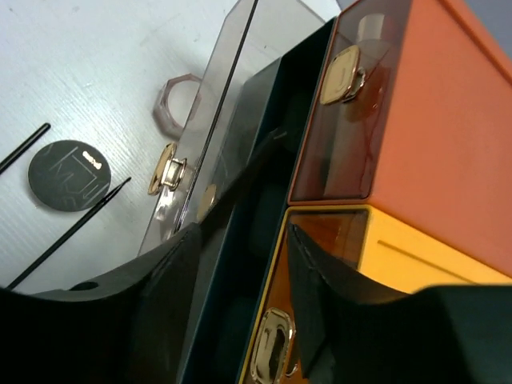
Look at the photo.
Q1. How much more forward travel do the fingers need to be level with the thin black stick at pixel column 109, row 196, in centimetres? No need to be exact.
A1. 11 centimetres.

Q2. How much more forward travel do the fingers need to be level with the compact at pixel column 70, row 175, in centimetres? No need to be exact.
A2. 10 centimetres.

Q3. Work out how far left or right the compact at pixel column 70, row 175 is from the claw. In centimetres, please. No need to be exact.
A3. 15 centimetres left.

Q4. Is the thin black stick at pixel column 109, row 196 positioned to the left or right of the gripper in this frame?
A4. Going by the photo, left.

